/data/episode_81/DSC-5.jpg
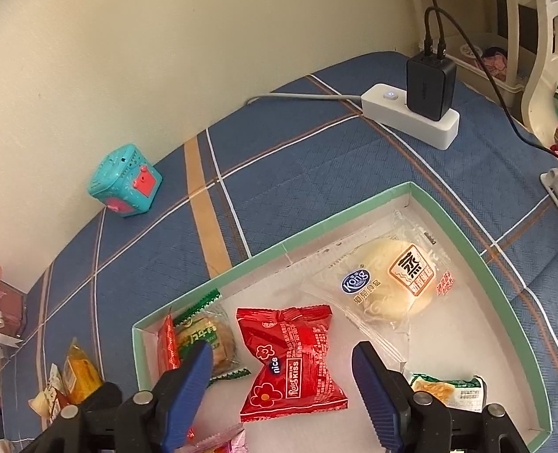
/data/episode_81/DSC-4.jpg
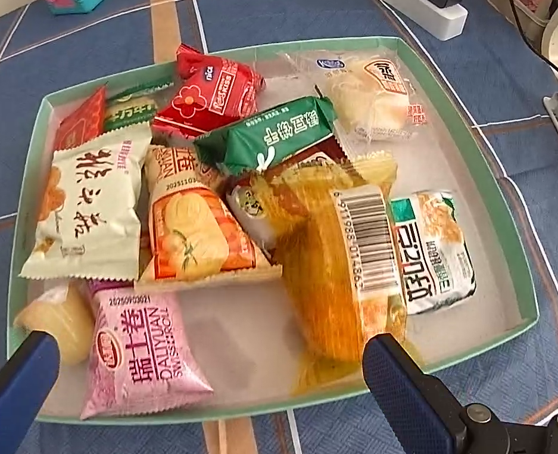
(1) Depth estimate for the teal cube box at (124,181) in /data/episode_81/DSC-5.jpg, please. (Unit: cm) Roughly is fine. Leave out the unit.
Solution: 32
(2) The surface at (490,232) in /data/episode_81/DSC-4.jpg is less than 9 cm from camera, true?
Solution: No.
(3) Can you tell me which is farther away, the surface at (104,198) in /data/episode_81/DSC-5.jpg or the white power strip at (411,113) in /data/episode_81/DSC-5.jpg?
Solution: surface at (104,198) in /data/episode_81/DSC-5.jpg
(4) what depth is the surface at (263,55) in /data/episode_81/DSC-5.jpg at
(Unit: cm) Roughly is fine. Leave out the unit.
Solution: 38
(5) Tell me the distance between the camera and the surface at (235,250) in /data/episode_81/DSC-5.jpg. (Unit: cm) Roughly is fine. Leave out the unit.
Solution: 26
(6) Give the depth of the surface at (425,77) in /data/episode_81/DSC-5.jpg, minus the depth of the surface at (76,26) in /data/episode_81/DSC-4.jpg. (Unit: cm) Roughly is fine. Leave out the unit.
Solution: -11
